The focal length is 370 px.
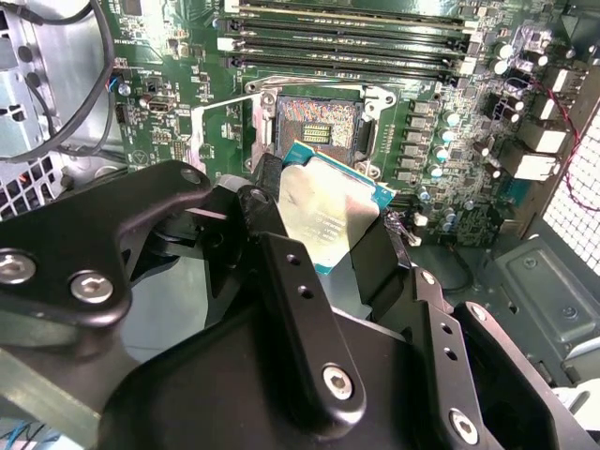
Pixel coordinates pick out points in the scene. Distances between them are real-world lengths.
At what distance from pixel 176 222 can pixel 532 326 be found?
0.222 m

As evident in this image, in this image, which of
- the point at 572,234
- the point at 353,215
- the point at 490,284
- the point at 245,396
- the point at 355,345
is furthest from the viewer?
the point at 490,284

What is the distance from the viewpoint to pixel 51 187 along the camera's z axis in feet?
0.955

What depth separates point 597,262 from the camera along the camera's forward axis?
0.695ft

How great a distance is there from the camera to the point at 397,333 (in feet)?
0.330

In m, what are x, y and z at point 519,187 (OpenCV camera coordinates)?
(0.167, -0.026, 0.278)

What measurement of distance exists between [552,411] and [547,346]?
0.512 ft

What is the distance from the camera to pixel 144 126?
10.54 inches

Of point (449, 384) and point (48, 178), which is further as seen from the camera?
point (48, 178)

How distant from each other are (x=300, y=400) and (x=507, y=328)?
23.1cm

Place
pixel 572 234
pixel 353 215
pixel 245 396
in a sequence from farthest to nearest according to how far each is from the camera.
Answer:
pixel 572 234, pixel 353 215, pixel 245 396

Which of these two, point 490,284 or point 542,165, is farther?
point 490,284

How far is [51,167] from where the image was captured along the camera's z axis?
0.949 ft

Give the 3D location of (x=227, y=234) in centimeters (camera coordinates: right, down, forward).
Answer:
(-2.1, 0.4, 11.1)

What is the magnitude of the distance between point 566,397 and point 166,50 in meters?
0.308

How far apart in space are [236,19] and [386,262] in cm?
17.6

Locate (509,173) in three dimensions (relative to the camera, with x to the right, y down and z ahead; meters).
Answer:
(0.160, -0.037, 0.280)

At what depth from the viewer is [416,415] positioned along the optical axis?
0.071 metres

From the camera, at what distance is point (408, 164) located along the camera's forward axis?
275 millimetres

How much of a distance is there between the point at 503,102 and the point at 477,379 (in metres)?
0.216

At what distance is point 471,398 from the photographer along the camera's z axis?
0.074m

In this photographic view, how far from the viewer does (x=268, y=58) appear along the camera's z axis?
0.238m
